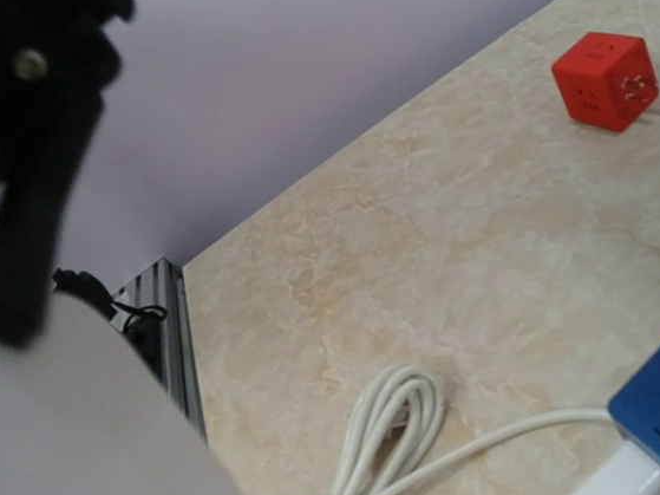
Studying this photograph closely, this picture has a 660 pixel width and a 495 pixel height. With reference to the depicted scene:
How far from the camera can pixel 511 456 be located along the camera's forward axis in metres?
0.33

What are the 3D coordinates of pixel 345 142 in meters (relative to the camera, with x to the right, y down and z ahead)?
(0.020, -0.136, 0.776)

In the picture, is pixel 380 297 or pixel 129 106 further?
pixel 129 106

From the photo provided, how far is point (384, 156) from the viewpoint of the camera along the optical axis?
0.65 metres

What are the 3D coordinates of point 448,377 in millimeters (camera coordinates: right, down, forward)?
(80, 88, 399)

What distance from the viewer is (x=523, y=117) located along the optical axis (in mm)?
561

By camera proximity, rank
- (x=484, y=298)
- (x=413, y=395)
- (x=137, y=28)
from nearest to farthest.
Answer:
(x=413, y=395)
(x=484, y=298)
(x=137, y=28)

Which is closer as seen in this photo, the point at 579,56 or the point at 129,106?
the point at 579,56

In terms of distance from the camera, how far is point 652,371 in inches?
8.81

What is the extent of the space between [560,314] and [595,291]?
0.03 metres

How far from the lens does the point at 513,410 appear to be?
353 mm

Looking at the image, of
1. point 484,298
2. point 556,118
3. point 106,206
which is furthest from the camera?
point 106,206

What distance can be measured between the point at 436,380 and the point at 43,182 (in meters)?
0.32

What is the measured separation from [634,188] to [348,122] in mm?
417

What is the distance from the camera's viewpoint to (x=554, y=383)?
1.146ft

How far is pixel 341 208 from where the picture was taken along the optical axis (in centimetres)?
62.7

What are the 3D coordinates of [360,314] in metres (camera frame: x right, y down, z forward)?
(0.025, 0.055, 0.494)

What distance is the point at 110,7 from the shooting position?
135 millimetres

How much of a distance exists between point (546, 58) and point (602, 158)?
205 millimetres

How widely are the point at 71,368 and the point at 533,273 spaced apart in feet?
1.26

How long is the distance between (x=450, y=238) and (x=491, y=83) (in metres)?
0.24

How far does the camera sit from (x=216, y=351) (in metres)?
0.57

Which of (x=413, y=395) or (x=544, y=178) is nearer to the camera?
(x=413, y=395)
